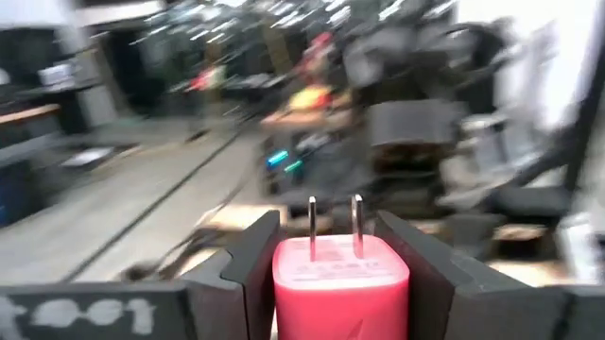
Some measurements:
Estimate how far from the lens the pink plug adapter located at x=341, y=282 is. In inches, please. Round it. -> 3 inches
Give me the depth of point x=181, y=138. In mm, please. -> 4837 millimetres
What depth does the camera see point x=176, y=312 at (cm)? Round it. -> 4 centimetres
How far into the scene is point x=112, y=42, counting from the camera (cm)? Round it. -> 465 centimetres
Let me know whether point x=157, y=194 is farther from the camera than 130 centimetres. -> yep
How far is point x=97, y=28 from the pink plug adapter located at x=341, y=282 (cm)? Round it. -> 592 centimetres
